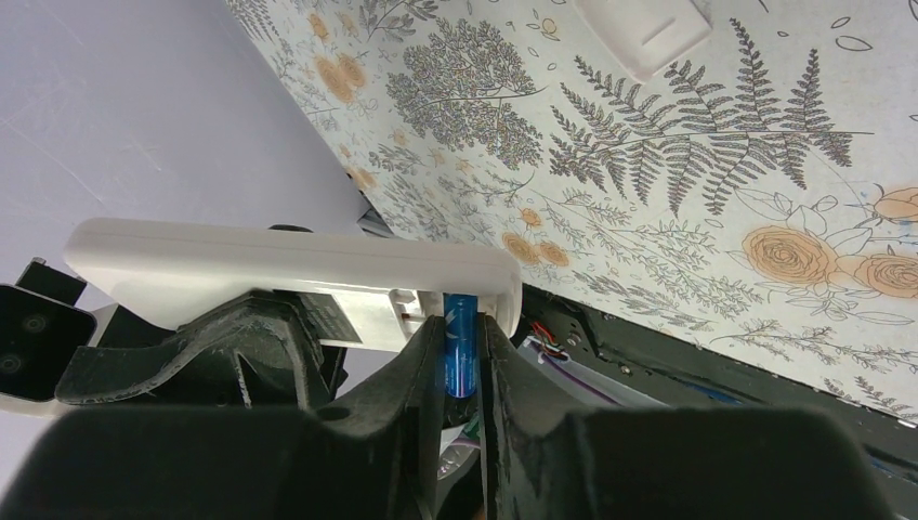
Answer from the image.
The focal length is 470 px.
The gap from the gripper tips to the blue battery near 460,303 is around 20 millimetres.
